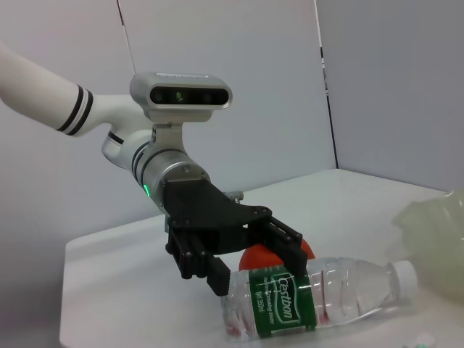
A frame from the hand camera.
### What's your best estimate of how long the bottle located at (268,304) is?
18.4 centimetres

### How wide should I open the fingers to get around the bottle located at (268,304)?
6.2 centimetres

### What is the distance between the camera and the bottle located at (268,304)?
39.1 centimetres

